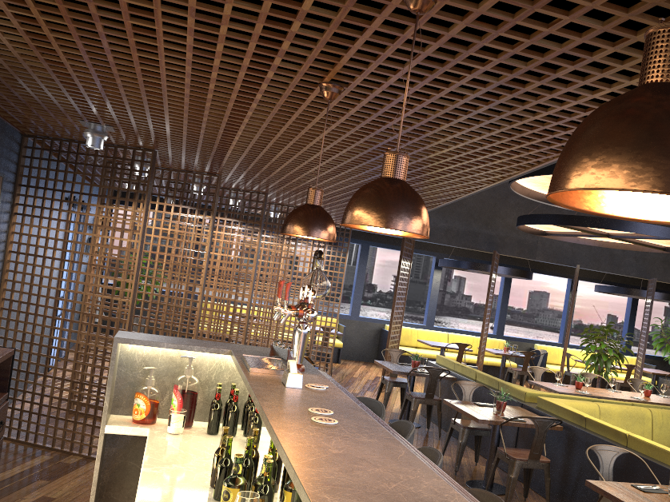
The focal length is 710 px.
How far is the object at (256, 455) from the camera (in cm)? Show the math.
Edges: (256, 427), (254, 484)
Physical size ≈ 23.9 cm
Apparent size = √((256 − 254)² + (484 − 427)²) = 57 px
Depth = focal length × physical size / apparent size = 710 × 23.9 / 57 = 297.7 cm
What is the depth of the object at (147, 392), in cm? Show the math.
Edges: (151, 366), (144, 424)
Physical size ≈ 31.6 cm
Apparent size = √((151 − 144)² + (424 − 366)²) = 58 px
Depth = focal length × physical size / apparent size = 710 × 31.6 / 58 = 386.8 cm
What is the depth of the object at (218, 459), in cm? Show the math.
Edges: (228, 425), (210, 487)
Physical size ≈ 26.5 cm
Apparent size = √((228 − 210)² + (487 − 425)²) = 65 px
Depth = focal length × physical size / apparent size = 710 × 26.5 / 65 = 289.5 cm
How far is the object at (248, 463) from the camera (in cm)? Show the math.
Edges: (248, 437), (248, 490)
Physical size ≈ 21.3 cm
Apparent size = 490 − 437 = 53 px
Depth = focal length × physical size / apparent size = 710 × 21.3 / 53 = 285.3 cm
